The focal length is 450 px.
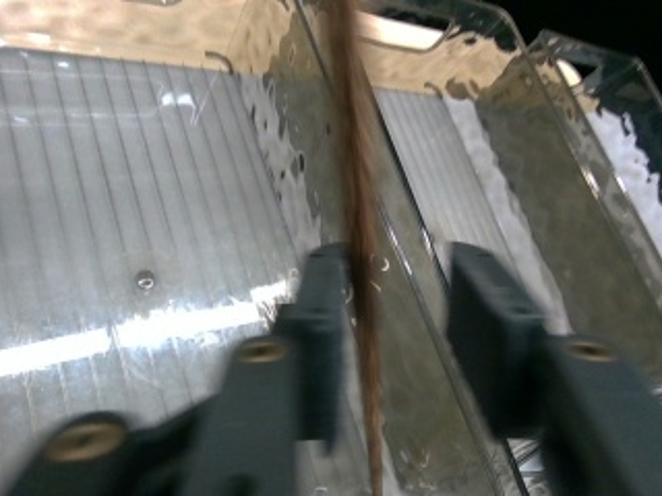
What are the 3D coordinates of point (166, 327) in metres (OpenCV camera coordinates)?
(-0.068, 0.033, 0.192)

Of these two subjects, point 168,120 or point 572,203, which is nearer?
point 168,120

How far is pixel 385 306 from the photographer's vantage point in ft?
0.61

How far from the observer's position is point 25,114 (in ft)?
0.66

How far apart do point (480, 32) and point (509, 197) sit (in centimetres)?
11.9

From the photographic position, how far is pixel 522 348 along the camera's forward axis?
0.239ft

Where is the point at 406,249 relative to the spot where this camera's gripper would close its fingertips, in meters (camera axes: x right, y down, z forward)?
(0.014, -0.007, 0.071)

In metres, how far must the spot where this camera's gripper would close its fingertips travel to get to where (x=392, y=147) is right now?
0.09

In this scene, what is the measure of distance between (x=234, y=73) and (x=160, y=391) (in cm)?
17.7

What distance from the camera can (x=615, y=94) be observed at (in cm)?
40.2

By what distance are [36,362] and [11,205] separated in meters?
0.06

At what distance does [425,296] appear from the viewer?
6.91 inches

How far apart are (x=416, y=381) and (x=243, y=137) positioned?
0.514 ft

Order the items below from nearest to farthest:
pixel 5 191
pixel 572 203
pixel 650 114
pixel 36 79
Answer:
pixel 5 191 < pixel 36 79 < pixel 572 203 < pixel 650 114

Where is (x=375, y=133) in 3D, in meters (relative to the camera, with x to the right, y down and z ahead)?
(0.020, -0.050, 0.193)

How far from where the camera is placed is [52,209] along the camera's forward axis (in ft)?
0.62

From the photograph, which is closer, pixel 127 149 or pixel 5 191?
pixel 5 191

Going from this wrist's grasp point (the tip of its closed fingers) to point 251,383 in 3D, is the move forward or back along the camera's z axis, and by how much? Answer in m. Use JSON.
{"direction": "back", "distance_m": 0.049}

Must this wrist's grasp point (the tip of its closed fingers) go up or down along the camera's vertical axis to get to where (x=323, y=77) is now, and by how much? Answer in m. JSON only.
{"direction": "up", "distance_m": 0.082}

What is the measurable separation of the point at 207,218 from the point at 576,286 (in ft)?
0.75

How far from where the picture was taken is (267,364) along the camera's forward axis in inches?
2.65

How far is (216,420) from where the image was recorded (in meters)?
0.06

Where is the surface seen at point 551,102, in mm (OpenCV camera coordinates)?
(155, -102, 304)

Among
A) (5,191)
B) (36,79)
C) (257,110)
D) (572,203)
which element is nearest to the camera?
(5,191)

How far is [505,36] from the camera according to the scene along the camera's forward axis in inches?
12.03

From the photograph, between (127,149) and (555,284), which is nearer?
(127,149)

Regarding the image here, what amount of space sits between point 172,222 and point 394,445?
0.14 meters
